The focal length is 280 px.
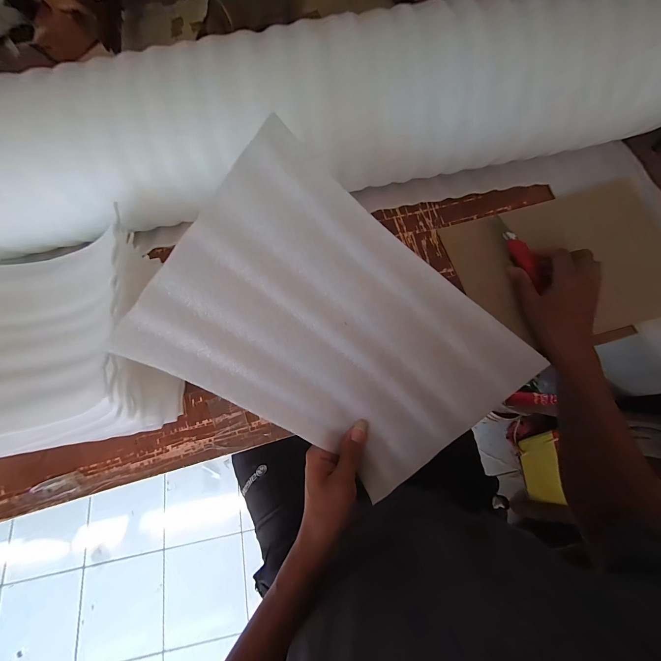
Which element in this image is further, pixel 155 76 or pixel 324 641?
pixel 155 76

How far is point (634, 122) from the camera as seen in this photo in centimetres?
45.0

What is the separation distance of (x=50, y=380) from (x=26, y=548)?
1296 mm

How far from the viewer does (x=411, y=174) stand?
1.404 ft

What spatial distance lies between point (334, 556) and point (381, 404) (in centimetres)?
15.7

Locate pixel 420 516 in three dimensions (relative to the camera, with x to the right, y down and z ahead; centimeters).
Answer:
(13.0, 26.8, 40.6)

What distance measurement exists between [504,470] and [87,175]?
59.64 inches

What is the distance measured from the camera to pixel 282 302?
0.922 ft

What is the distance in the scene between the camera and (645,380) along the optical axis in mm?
799

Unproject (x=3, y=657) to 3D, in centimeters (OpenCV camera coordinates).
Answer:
(-123.2, 123.2, 106.1)

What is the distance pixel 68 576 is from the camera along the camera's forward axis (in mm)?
1120

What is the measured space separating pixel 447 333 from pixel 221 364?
231 mm

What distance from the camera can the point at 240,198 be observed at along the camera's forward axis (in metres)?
0.236

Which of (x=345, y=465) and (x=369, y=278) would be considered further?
(x=345, y=465)

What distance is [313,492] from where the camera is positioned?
0.313 metres

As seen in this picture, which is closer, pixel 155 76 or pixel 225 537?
pixel 155 76

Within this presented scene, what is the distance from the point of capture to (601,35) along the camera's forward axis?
0.355 meters

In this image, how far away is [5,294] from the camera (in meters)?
0.452

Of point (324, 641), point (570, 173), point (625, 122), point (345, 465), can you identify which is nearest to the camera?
point (324, 641)

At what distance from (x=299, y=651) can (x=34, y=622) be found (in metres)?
1.625

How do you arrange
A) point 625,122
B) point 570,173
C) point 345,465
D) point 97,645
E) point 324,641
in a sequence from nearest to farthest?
point 324,641 → point 345,465 → point 625,122 → point 570,173 → point 97,645

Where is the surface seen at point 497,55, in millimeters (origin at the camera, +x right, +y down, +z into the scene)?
(211, -348, 357)

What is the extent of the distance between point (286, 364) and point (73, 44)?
39.44 inches
